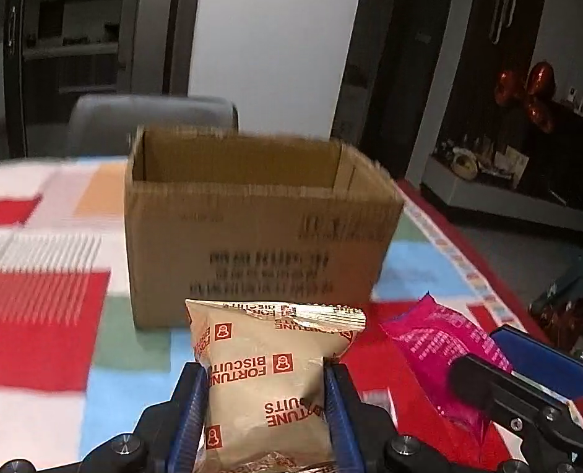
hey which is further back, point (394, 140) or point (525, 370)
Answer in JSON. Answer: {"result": "point (394, 140)"}
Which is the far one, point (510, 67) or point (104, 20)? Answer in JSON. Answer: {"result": "point (104, 20)"}
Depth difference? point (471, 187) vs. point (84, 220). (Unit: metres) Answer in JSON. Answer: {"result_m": 1.83}
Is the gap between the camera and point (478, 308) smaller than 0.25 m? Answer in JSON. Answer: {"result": false}
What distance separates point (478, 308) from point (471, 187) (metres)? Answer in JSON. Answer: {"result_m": 2.10}
